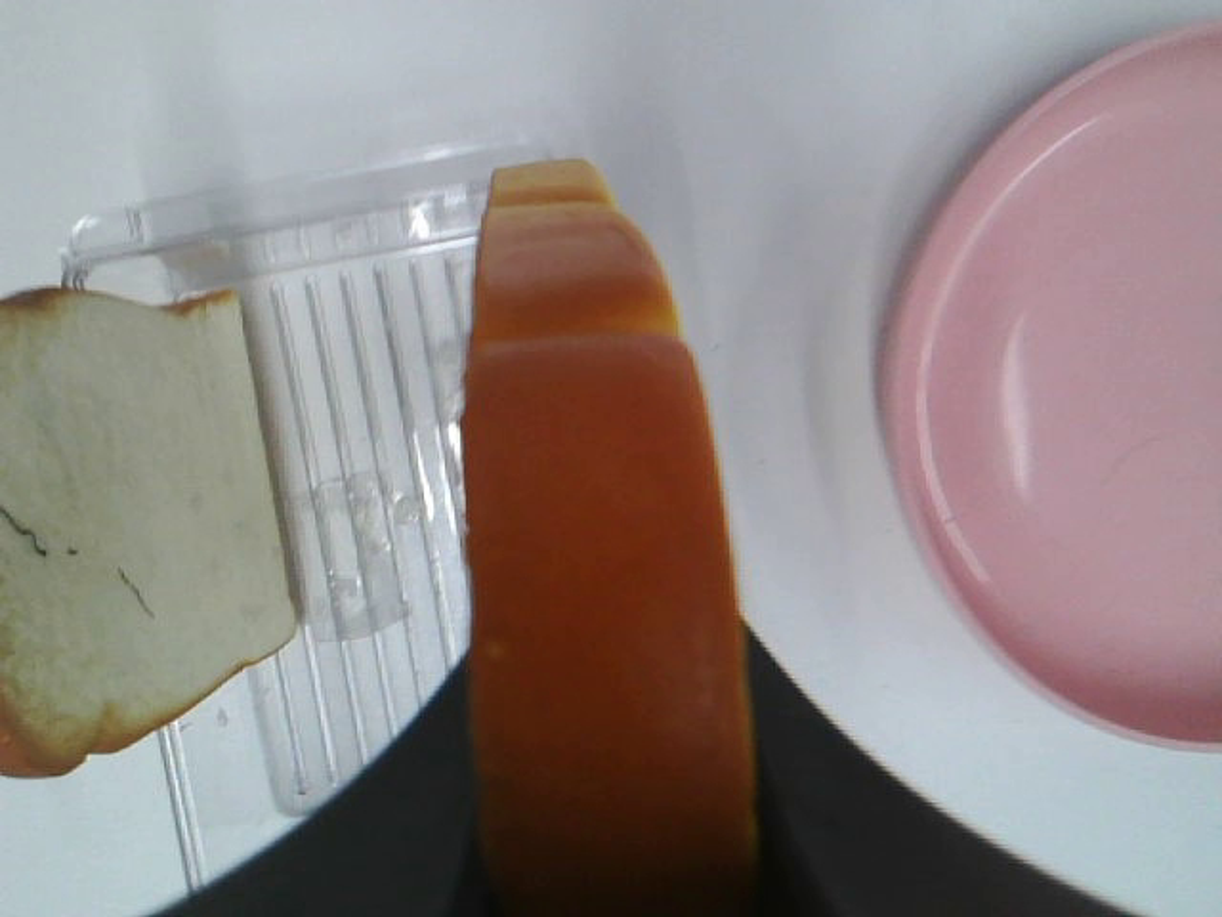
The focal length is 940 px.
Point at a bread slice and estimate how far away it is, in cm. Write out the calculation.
Pixel: (142, 554)
Opposite edges: (147, 308), (147, 730)
Apparent span = 730 − 308 = 422 px
Real span ≈ 10.4 cm
Depth = focal length × real span / apparent span = 940 × 10.4 / 422 = 23.2 cm
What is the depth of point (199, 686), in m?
0.244
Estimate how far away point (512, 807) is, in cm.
6.5
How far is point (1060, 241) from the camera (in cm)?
29.5
